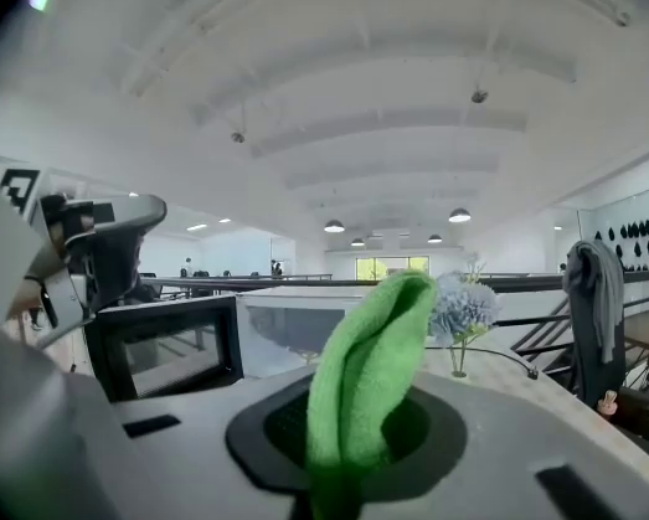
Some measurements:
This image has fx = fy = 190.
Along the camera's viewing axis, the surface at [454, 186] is 406 centimeters out.
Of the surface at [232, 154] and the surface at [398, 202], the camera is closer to the surface at [232, 154].
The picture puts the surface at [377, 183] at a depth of 456 centimeters.
